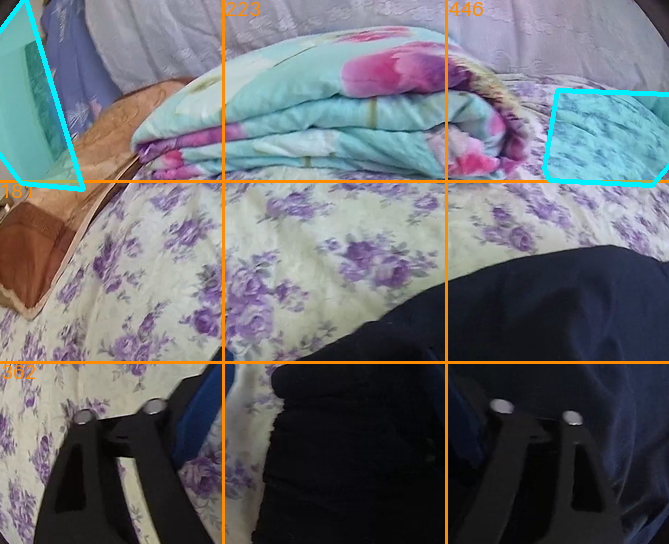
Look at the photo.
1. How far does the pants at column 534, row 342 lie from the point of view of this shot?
about 9.2 cm
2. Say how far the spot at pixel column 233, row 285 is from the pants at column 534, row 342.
about 16.3 cm
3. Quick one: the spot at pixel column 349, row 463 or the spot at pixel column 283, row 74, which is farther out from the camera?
the spot at pixel column 283, row 74
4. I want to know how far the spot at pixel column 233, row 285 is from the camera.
about 15.9 cm
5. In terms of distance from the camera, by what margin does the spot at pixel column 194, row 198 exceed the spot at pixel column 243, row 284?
about 7.6 cm
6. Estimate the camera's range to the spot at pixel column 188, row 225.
about 20.6 cm
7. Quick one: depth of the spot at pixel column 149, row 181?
about 27.8 cm
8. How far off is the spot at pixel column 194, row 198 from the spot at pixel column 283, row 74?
about 15.0 cm
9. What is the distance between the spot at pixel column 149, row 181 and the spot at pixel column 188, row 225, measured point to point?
about 15.2 cm
